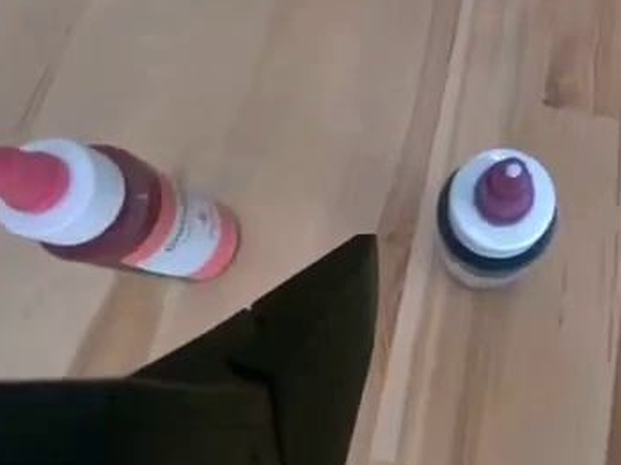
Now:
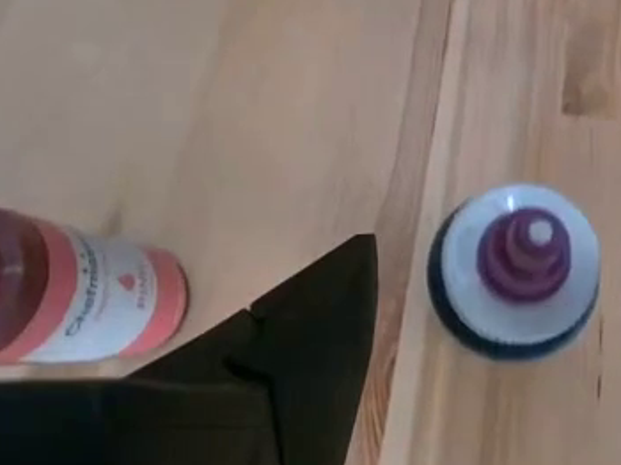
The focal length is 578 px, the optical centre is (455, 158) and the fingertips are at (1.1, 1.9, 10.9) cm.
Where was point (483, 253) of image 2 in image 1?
[473, 189]
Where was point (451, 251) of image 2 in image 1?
[451, 195]
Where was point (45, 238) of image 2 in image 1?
[159, 180]
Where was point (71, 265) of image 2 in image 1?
[173, 199]
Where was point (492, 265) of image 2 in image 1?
[478, 196]
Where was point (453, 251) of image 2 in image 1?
[452, 195]
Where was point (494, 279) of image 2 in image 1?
[479, 206]
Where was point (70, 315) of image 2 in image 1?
[170, 235]
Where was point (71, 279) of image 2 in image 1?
[173, 209]
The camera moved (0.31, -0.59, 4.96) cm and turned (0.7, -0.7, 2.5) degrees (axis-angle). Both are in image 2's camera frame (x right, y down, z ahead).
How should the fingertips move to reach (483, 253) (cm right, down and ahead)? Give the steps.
Same point in image 1: (473, 189)
Lens distortion: small
With the camera's turn undone = (473, 189) rotated by (-0.7, 0.7, -2.5) degrees = (482, 195)
Disparity in y = 195 - 253 = -58 px
Pixels from centre = 195 - 158 = 37 px
Depth = (focal length * move down - pixels from centre * move ahead) / disparity = (578 * (-0.59) - 37 * 4.96) / (-58) = (-341.02 - 183.52) / (-58) = -524.54 / (-58) = 9.0 cm
Right of the camera = (x - centre x) * depth / focal length = (483 - 455) * 9.0 / 578 = 0.4 cm
Down from the camera = (y - centre y) * depth / focal length = (253 - 158) * 9.0 / 578 = 1.5 cm
From the fingertips = (right, down, depth) - fingertips = (0.4, 1.5, 9.0) - (1.1, 1.9, 10.9) = (-0.7, -0.4, -1.9) cm
Between the fingers? yes
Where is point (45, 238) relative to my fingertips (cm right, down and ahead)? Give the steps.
Same point in image 1: (159, 180)
Lens distortion: small
With the camera's turn undone = (159, 180) rotated by (-0.7, 0.7, -2.5) degrees = (169, 200)
Disparity in x = 169 - 45 = 124 px
Pixels from centre = 169 - 455 = -286 px
Depth = (focal length * move right - pixels from centre * move ahead) / disparity = (578 * 0.31 - (-286) * 4.96) / 124 = (179.18 - (-1418.56)) / 124 = 1597.74 / 124 = 12.9 cm
Right of the camera ≈ -9.3 cm
Down from the camera ≈ 1.8 cm
From the fingertips = (right, down, depth) - fingertips = (-9.3, 1.8, 12.9) - (1.1, 1.9, 10.9) = (-10.4, -0.1, 2.0) cm
Between the fingers? no
